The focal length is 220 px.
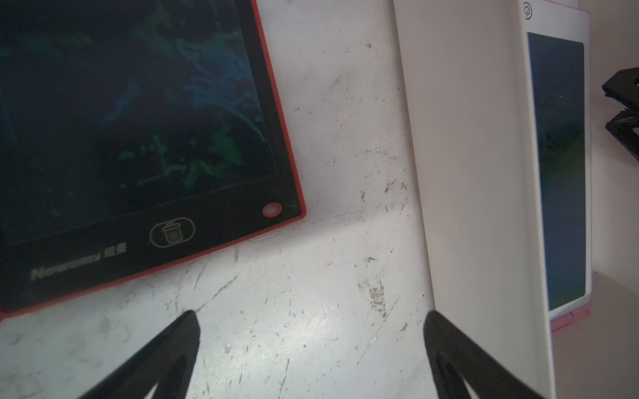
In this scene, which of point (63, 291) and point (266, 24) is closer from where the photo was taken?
point (63, 291)

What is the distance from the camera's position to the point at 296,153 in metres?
0.138

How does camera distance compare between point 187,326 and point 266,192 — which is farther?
point 266,192

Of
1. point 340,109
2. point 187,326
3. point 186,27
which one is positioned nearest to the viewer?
point 187,326

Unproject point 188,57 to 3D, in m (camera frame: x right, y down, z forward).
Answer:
(-0.065, -0.067, 0.115)

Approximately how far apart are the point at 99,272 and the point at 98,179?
41 millimetres

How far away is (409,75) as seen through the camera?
0.506 feet

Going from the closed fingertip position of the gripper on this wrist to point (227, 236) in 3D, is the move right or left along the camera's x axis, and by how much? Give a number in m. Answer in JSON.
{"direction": "left", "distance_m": 0.049}

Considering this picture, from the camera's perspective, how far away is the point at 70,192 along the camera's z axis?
10.1 cm

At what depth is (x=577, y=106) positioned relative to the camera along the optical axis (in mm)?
198

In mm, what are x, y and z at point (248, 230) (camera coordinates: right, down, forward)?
(-38, 18, 127)

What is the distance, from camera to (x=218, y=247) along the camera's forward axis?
0.123m

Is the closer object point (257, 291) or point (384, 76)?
point (257, 291)

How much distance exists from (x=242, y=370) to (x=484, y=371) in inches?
4.88

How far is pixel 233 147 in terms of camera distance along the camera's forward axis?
0.123 meters

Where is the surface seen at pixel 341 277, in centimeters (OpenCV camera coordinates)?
(1.7, 5.1, 15.1)

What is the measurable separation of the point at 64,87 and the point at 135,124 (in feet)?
0.096

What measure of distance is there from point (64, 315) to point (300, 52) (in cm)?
17.6

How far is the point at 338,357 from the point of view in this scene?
5.99 inches

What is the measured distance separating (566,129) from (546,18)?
88 millimetres

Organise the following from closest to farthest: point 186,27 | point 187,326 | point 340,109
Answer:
point 187,326 → point 186,27 → point 340,109

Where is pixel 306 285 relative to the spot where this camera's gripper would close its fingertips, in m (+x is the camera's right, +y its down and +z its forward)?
(-0.007, 0.003, 0.048)

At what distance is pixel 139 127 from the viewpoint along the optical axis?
4.28 inches

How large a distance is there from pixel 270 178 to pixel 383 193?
0.266 ft

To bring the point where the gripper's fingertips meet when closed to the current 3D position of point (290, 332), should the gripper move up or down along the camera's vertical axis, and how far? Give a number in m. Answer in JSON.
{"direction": "down", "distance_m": 0.030}

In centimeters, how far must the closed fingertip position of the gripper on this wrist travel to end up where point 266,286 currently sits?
5.0

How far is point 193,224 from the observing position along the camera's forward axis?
11.8cm
